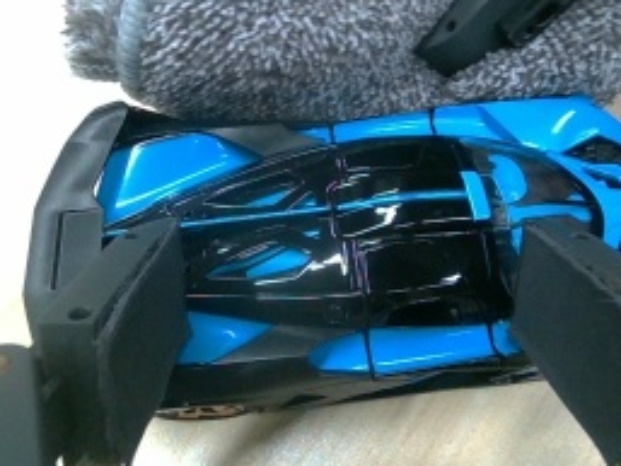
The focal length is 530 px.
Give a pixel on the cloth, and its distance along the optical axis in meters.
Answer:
(332, 32), 0.119 meters

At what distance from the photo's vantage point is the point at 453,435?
0.391 ft

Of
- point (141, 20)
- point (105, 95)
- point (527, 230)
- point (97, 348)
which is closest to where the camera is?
point (97, 348)

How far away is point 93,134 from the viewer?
12.2 centimetres

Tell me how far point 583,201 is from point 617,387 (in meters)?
0.052

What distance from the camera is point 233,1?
0.371ft

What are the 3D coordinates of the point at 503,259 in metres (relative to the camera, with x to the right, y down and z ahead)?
(0.039, 0.005, 0.106)

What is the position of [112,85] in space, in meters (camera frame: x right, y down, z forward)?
(-0.064, -0.047, 0.166)

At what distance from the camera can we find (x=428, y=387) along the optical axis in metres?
0.117

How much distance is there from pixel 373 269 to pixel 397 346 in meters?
0.016

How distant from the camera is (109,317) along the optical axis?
0.210 feet

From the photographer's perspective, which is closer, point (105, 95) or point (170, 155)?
point (170, 155)

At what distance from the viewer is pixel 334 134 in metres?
0.125

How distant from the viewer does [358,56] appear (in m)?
0.122

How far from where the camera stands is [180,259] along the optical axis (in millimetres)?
86

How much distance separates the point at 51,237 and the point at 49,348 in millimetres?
40

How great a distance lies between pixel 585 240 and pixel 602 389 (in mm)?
24

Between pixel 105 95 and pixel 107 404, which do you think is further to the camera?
pixel 105 95
